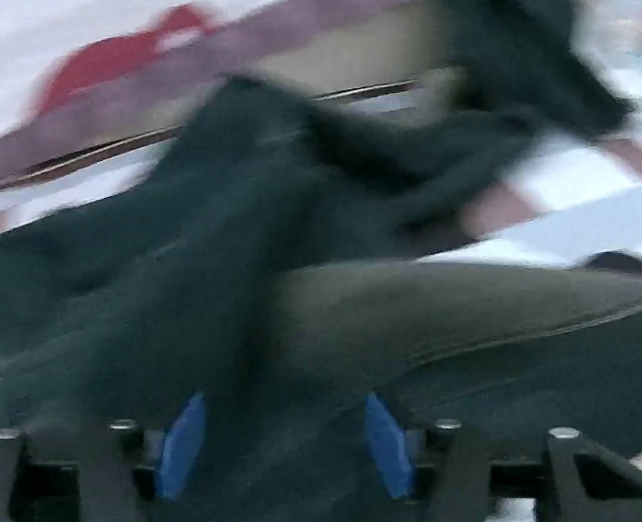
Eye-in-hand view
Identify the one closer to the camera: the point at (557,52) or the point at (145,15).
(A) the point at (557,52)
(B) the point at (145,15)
B
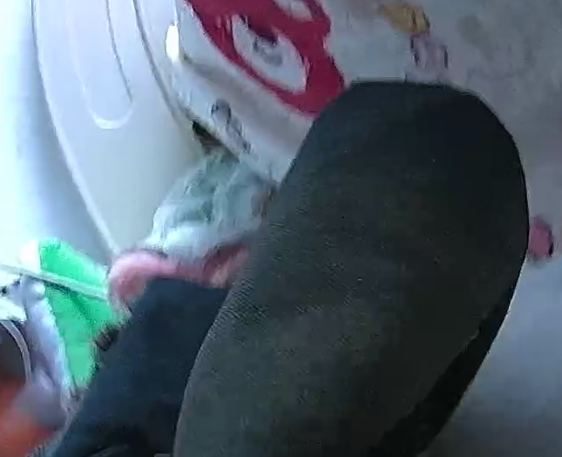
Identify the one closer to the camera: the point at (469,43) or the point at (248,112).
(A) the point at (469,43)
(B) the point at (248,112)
A
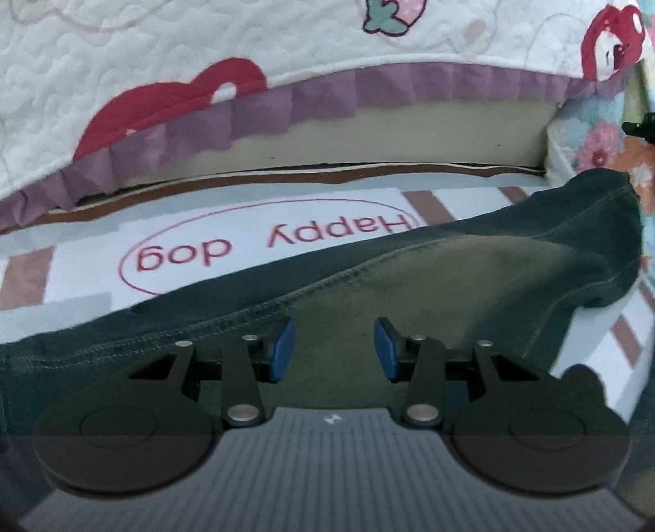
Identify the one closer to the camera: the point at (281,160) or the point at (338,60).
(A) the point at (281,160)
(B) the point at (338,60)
B
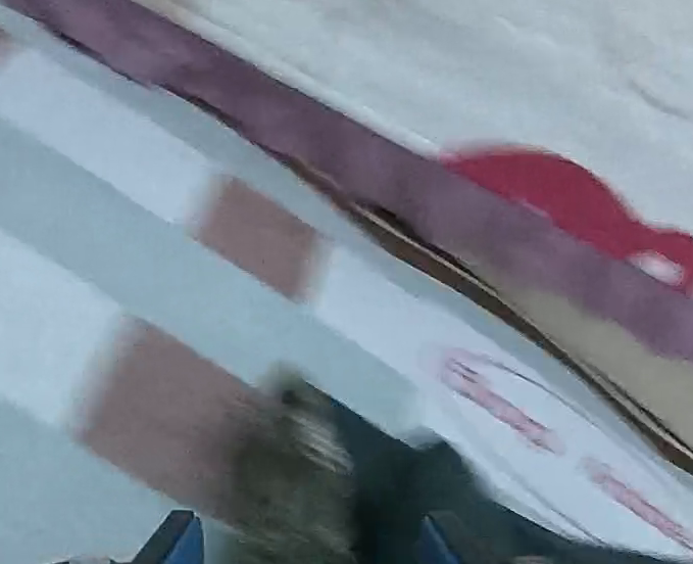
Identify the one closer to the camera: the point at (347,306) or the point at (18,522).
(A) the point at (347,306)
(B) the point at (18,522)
B
